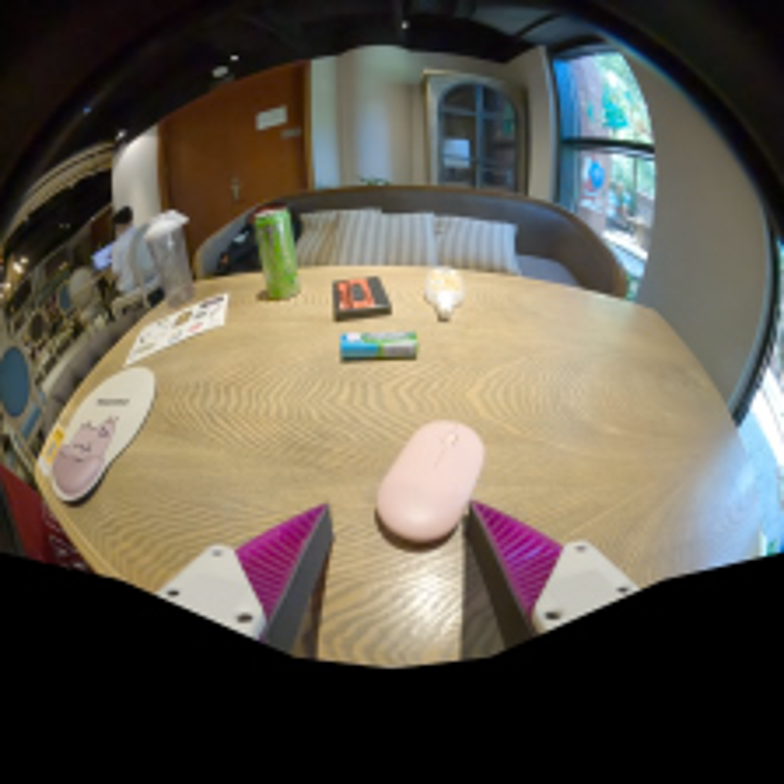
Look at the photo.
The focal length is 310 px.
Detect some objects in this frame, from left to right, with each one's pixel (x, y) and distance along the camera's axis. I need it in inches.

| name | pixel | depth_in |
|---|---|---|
| clear plastic cup | [166, 243] | 16.7 |
| white paper sheet | [201, 316] | 18.1 |
| green can | [274, 236] | 15.8 |
| striped pillow | [316, 243] | 48.9 |
| striped pillow | [365, 239] | 44.4 |
| pink computer mouse | [428, 488] | 7.5 |
| light bulb | [442, 285] | 17.1 |
| striped pillow | [463, 243] | 42.7 |
| gray sofa | [558, 246] | 46.0 |
| white mouse pad | [582, 579] | 2.7 |

